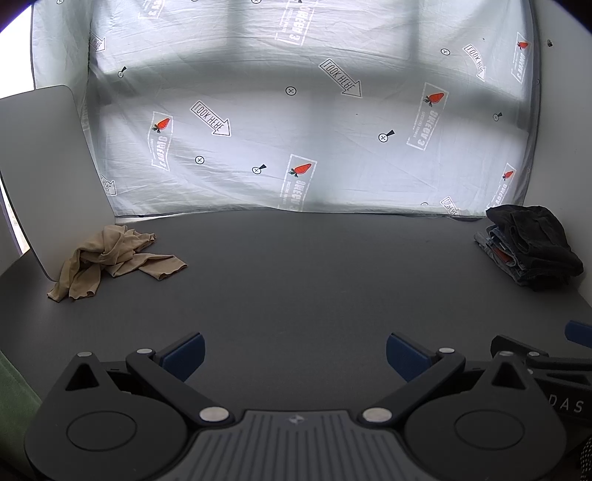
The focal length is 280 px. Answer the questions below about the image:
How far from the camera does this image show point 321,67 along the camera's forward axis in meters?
0.637

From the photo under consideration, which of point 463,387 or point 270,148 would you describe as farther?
point 270,148

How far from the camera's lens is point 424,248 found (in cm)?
74.8

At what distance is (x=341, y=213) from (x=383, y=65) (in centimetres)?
52.0

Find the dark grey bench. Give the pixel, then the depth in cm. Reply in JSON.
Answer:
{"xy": [296, 281], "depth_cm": 60.6}

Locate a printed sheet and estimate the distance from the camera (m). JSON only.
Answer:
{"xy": [296, 130], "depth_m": 0.742}

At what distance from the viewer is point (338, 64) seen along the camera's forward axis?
0.631 meters

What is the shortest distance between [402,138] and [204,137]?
615 mm

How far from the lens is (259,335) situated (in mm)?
474

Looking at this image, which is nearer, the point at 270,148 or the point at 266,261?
the point at 266,261

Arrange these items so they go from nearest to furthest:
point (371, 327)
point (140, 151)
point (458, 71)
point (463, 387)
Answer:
point (463, 387) < point (371, 327) < point (458, 71) < point (140, 151)

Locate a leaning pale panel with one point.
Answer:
(44, 167)

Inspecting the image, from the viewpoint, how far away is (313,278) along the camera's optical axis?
61.8cm

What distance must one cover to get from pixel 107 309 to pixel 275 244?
460 millimetres

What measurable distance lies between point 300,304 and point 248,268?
0.563 ft

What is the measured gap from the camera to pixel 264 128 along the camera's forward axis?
0.742m

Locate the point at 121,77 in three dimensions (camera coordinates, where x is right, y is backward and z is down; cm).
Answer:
(-57.9, -61.1, -64.0)

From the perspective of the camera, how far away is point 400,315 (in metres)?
0.523

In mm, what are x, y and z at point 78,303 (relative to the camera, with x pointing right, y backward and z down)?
(-516, -505, 82)

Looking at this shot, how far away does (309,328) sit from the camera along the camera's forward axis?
49.1 centimetres

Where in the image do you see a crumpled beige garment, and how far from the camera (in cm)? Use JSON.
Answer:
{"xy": [111, 259], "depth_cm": 59.3}
